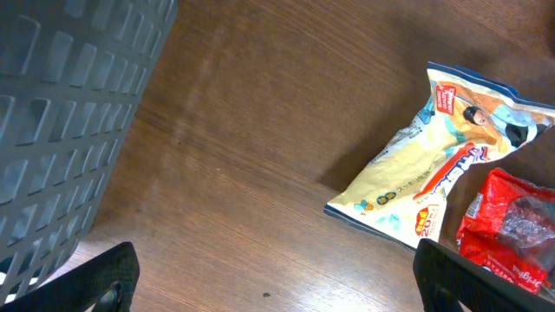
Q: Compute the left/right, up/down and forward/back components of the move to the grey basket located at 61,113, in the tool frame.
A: left 5.0 in / up 0.9 in / forward 3.5 in
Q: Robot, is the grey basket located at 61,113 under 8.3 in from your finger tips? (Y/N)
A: Y
